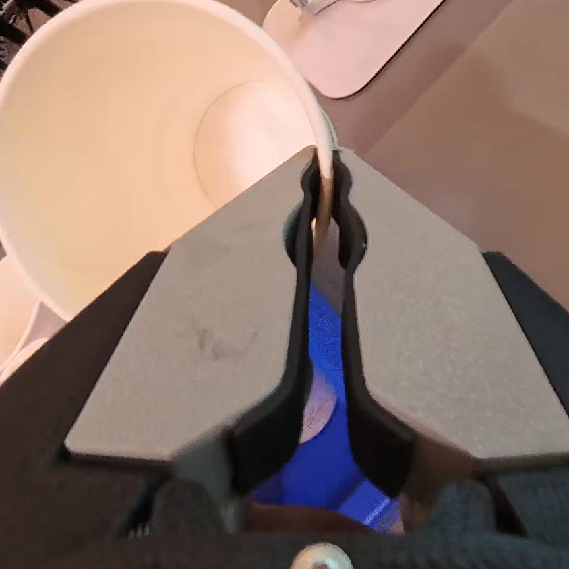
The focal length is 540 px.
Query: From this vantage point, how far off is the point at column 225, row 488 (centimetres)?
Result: About 7.7cm
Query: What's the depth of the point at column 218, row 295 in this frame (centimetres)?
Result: About 8.9cm
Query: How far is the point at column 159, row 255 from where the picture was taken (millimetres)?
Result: About 97mm
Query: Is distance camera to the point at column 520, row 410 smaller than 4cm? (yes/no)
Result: No
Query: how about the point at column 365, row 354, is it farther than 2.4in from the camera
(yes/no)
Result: Yes
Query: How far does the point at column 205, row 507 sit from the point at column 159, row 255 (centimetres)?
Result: About 4.6cm
